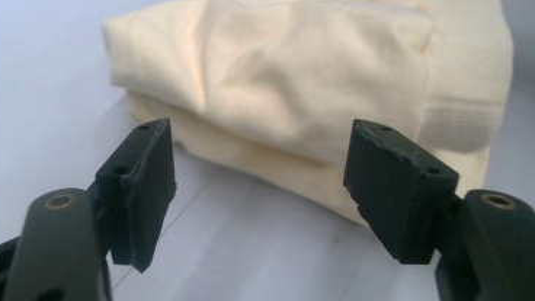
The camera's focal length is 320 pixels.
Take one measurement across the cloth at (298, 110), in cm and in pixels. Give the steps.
Real span ≈ 17.0 cm
Edge pixels: (131, 110), (503, 110)
Span in the image = 503 - 131 = 372 px
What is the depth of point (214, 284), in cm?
15.6
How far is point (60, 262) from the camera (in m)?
0.059
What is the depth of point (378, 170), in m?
0.093
